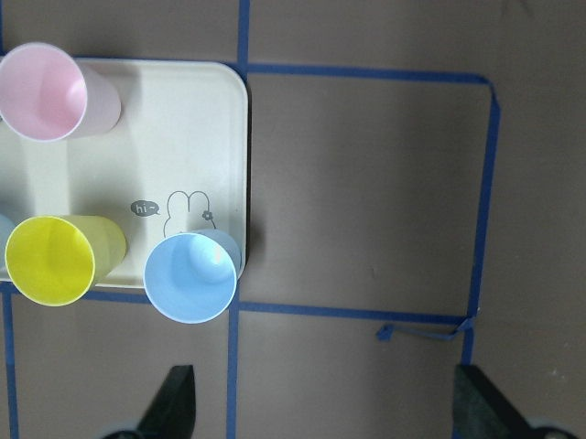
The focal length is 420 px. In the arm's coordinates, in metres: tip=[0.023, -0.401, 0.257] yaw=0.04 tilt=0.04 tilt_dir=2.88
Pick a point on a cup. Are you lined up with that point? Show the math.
Cup: pixel (58, 255)
Going straight down, the gripper lands at: (319, 251)
Gap right in the picture ~ -0.246 m
Gap up in the picture ~ 0.007 m
Picture right, in the arm's axes = (cos(yaw), sin(yaw)) = (cos(0.04), sin(0.04)) = (0.999, 0.040)
Picture up, in the arm's axes = (-sin(yaw), cos(yaw)) = (-0.040, 0.999)
Move = gap right * picture right + gap up * picture up = -0.246 * (0.999, 0.040) + 0.007 * (-0.040, 0.999) = (-0.246, -0.003) m
New position = tip + move = (0.023, -0.401) + (-0.246, -0.003) = (-0.223, -0.404) m
Distance to move = sqrt((-0.246)**2 + (-0.003)**2) = 0.246 m
Lined up (within 0.02 m)? 0.246 >= 0.02, so no
